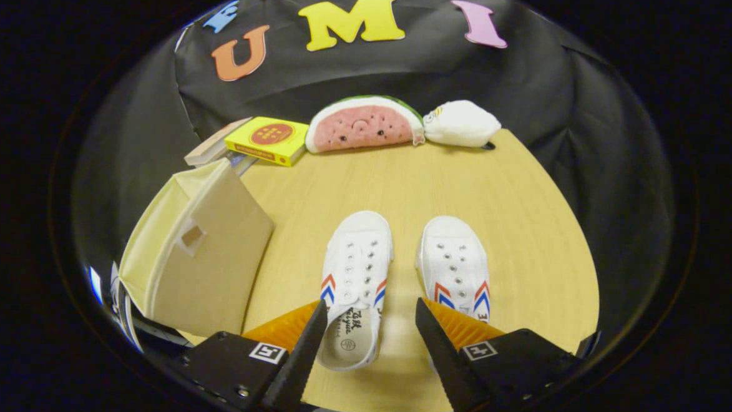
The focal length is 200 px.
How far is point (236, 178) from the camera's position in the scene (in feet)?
0.839

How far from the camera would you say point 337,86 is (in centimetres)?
61.2

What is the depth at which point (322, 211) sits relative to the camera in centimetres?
35.4

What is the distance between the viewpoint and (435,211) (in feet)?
1.035

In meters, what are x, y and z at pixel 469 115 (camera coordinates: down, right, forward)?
(-0.245, 0.237, 0.379)

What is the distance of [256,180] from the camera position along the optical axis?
490 mm

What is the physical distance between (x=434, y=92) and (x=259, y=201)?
691 millimetres

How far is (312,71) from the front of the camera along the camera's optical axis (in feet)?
1.860

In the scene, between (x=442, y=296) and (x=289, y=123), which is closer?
(x=442, y=296)

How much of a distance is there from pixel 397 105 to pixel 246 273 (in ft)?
1.618

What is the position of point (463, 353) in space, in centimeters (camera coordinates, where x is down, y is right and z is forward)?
(7.3, 4.1, 5.5)

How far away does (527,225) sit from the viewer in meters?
0.257

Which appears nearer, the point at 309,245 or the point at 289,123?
the point at 309,245

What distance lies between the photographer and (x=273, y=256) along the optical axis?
292 millimetres

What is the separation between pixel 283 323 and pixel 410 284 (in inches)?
6.70

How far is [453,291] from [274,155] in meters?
0.526

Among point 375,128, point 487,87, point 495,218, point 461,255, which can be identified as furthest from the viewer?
point 487,87
